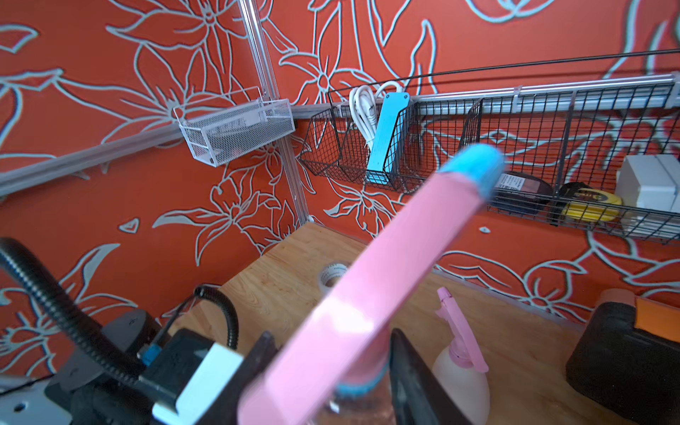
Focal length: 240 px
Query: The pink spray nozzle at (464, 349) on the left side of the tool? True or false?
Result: False
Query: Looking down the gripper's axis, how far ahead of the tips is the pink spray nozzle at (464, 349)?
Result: 0.128 metres
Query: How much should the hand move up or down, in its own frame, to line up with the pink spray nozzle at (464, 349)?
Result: Down 0.188 metres
